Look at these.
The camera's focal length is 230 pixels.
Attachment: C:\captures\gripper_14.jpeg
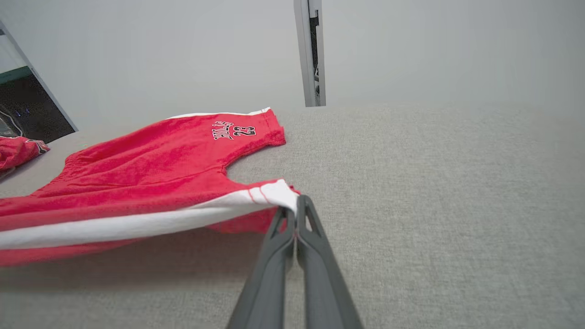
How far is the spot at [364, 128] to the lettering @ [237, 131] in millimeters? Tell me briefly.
Around 179 millimetres.

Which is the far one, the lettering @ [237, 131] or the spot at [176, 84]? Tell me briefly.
The spot at [176, 84] is further away.

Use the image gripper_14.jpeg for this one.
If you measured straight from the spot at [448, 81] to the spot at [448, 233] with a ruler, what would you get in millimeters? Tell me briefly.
Just about 616 millimetres.

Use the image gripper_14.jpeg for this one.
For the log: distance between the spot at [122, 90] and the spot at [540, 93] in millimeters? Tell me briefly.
Estimated: 1281 millimetres.

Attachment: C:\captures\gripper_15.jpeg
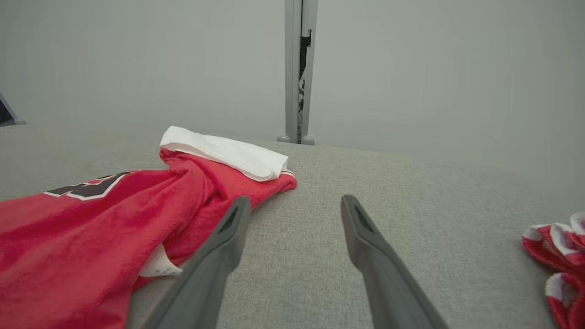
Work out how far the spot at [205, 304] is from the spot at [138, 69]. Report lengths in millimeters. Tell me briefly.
That's roughly 744 millimetres.

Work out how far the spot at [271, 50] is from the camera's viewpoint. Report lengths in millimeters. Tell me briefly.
529 millimetres.

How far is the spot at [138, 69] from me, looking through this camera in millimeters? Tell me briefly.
597 millimetres, roughly.

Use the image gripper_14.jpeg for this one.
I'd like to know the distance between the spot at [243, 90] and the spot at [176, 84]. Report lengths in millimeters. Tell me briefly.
Just about 230 millimetres.

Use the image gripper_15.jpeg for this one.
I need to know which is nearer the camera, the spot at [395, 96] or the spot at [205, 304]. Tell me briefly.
The closer one is the spot at [205, 304].

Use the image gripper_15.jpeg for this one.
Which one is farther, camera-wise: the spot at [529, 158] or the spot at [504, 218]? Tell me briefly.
The spot at [529, 158], it's more distant.

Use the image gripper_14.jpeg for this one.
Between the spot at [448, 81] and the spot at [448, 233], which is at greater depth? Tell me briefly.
It's the spot at [448, 81].

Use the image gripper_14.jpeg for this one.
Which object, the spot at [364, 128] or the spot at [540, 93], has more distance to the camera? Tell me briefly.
The farther one is the spot at [540, 93].

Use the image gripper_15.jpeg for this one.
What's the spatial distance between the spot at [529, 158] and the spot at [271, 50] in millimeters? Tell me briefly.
Somewhere around 732 millimetres.

